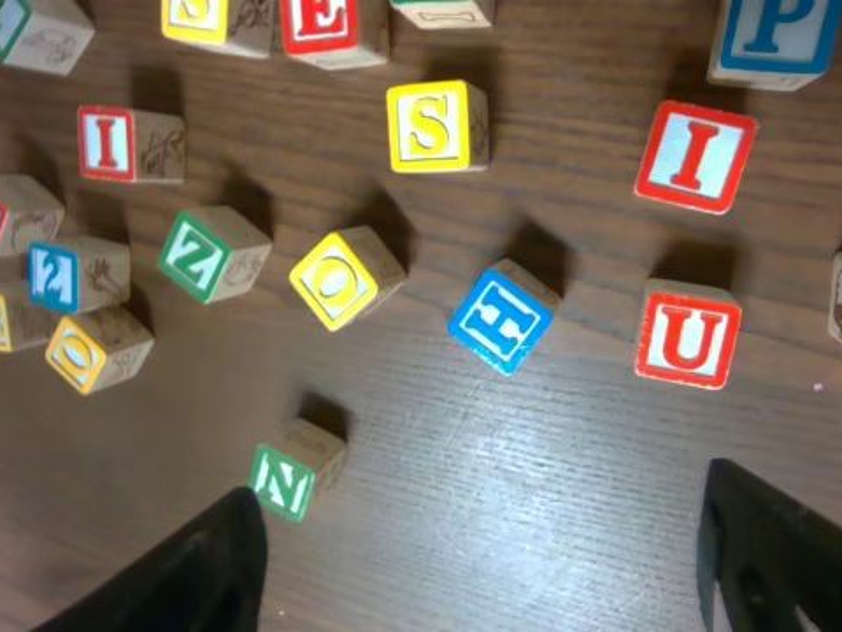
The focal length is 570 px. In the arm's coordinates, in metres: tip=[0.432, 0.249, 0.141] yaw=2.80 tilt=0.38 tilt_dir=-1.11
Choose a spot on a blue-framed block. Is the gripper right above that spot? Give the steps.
Blue-framed block: at (499, 322)
Spot straight below the gripper: (566, 341)
Error right in the image ~ -0.021 m
Error up in the image ~ 0.013 m
Image right, in the arm's axes = (cos(yaw), sin(yaw)) = (cos(2.80), sin(2.80)) = (-0.942, 0.335)
Image up, in the arm's axes = (-sin(yaw), cos(yaw)) = (-0.335, -0.942)
Move = error right * image right + error up * image up = -0.021 * (-0.942, 0.335) + 0.013 * (-0.335, -0.942) = (0.015, -0.019) m
Goal = tip + move = (0.432, 0.249) + (0.015, -0.019) = (0.447, 0.230) m
Distance to move = sqrt(0.015**2 + (-0.019)**2) = 0.024 m
Lined up (within 0.02 m)? 0.024 >= 0.02, so no
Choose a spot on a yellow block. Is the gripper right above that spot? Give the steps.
Yellow block: at (428, 106)
Spot straight below the gripper: (566, 341)
Error right in the image ~ -0.046 m
Error up in the image ~ 0.089 m
Image right, in the arm's axes = (cos(yaw), sin(yaw)) = (cos(2.80), sin(2.80)) = (-0.942, 0.335)
Image up, in the arm's axes = (-sin(yaw), cos(yaw)) = (-0.335, -0.942)
Move = error right * image right + error up * image up = -0.046 * (-0.942, 0.335) + 0.089 * (-0.335, -0.942) = (0.014, -0.099) m
Goal = tip + move = (0.432, 0.249) + (0.014, -0.099) = (0.446, 0.150) m
Distance to move = sqrt(0.014**2 + (-0.099)**2) = 0.100 m
Lined up (within 0.02 m)? 0.100 >= 0.02, so no
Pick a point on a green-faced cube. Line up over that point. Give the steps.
Green-faced cube: at (218, 248)
Spot straight below the gripper: (566, 341)
Error right in the image ~ -0.141 m
Error up in the image ~ 0.037 m
Image right, in the arm's axes = (cos(yaw), sin(yaw)) = (cos(2.80), sin(2.80)) = (-0.942, 0.335)
Image up, in the arm's axes = (-sin(yaw), cos(yaw)) = (-0.335, -0.942)
Move = error right * image right + error up * image up = -0.141 * (-0.942, 0.335) + 0.037 * (-0.335, -0.942) = (0.120, -0.082) m
Goal = tip + move = (0.432, 0.249) + (0.120, -0.082) = (0.552, 0.167) m
Distance to move = sqrt(0.120**2 + (-0.082)**2) = 0.145 m
Already lined up (within 0.02 m)? 0.145 >= 0.02, so no
